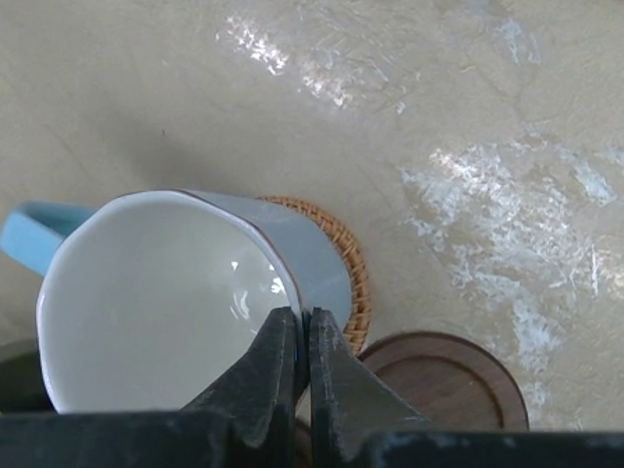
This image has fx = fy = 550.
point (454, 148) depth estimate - 252 mm
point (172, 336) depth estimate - 176 mm
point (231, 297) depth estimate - 186 mm
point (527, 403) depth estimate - 249 mm
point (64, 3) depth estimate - 285 mm
